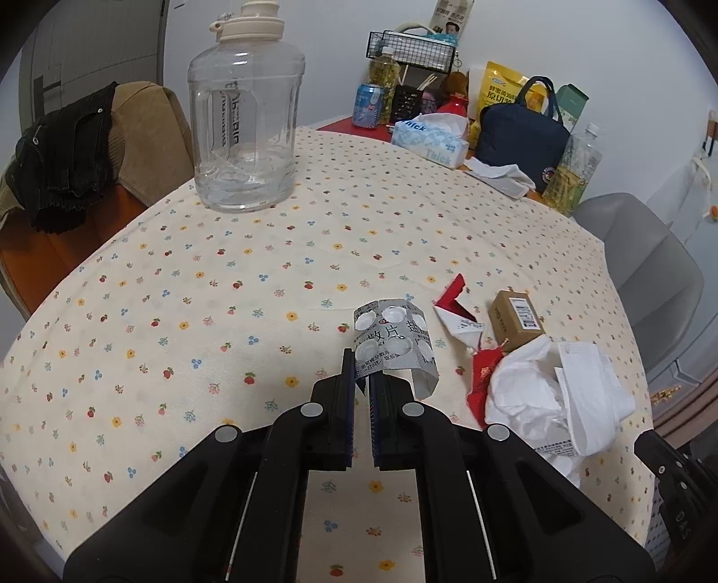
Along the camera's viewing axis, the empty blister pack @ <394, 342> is 11.6 centimetres out.
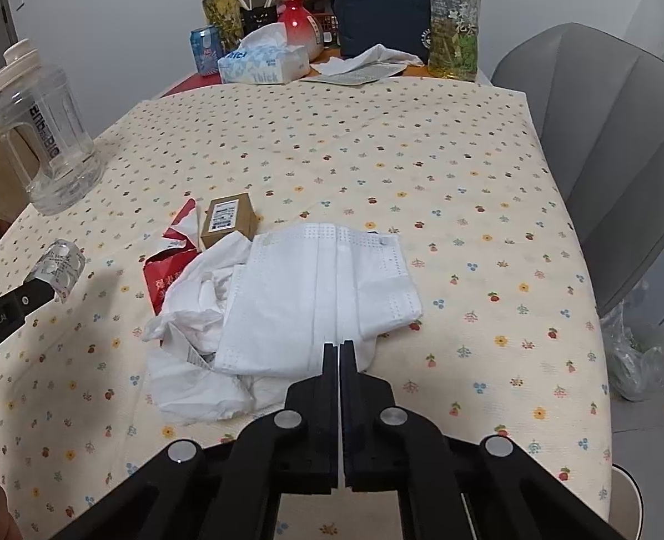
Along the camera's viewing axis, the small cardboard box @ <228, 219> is 22.7 centimetres out.
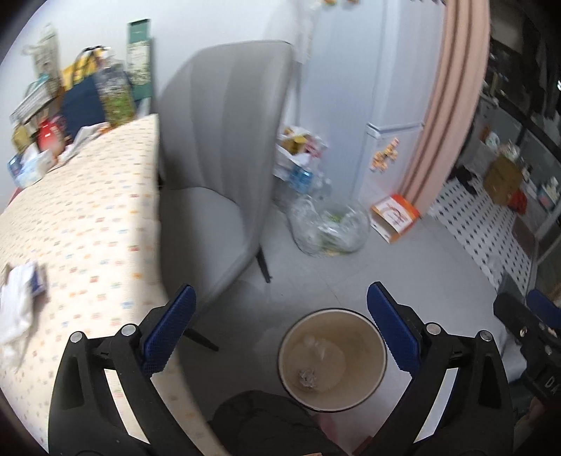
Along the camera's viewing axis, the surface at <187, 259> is 51.1 centimetres out.
